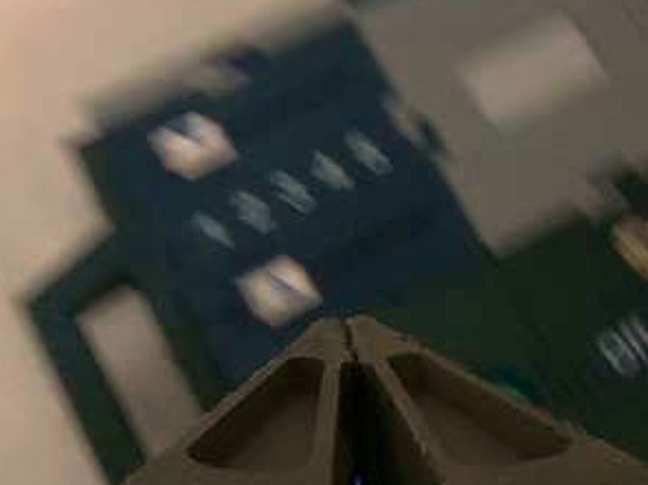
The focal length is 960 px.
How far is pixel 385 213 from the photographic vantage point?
0.324m

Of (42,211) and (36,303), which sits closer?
(36,303)

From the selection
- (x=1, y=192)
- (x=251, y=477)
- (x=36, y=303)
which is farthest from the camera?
(x=1, y=192)

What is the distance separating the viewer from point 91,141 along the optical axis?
0.312 metres

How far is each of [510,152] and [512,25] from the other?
48 millimetres

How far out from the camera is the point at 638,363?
1.071 feet

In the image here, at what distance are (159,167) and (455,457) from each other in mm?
234

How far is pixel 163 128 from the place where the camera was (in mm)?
316

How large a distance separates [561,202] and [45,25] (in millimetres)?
231

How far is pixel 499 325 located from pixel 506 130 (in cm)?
6.9

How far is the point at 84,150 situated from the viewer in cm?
31.2

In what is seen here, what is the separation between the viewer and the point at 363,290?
1.043ft

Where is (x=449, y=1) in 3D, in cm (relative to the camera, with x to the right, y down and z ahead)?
(4.5, -8.8, 34.2)

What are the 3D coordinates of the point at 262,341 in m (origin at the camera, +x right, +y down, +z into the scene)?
(-0.020, 0.032, 0.310)

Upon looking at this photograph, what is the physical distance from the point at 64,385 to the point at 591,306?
17.6 centimetres

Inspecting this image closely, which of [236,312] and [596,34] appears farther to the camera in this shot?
[596,34]

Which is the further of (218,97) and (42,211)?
(42,211)

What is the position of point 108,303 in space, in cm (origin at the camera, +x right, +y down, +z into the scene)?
(-7.2, 2.0, 31.5)

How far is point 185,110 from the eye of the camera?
0.319 meters

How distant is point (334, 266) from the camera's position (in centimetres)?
31.8

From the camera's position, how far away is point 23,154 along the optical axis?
0.395m

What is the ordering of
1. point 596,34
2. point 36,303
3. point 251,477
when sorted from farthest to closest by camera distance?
point 596,34, point 36,303, point 251,477

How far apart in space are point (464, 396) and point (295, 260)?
210 mm
